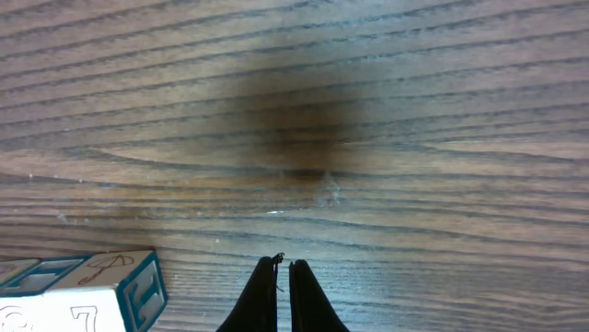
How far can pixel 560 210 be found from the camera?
0.396 feet

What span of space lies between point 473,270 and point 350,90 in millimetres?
95

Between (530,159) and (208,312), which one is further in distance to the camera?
(208,312)

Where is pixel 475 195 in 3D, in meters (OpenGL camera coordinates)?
(0.076, -0.012, -0.122)

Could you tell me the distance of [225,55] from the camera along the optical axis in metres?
0.118

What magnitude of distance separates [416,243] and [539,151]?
6.0cm

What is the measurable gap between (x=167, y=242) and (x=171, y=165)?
3.7 cm

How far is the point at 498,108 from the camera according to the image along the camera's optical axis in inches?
4.48

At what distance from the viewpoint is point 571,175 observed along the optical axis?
11.7 centimetres

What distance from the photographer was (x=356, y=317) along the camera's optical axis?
14.0cm

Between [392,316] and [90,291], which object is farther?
[392,316]

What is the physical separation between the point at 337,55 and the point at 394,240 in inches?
3.18

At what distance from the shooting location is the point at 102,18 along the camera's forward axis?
0.119m

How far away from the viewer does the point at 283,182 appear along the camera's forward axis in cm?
12.8

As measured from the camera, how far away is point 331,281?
0.137 meters

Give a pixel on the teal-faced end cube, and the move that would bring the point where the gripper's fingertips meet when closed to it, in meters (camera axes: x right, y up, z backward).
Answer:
(129,290), offset (-0.066, -0.016, -0.025)

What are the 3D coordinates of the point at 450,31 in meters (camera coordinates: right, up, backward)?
(0.059, 0.049, -0.109)
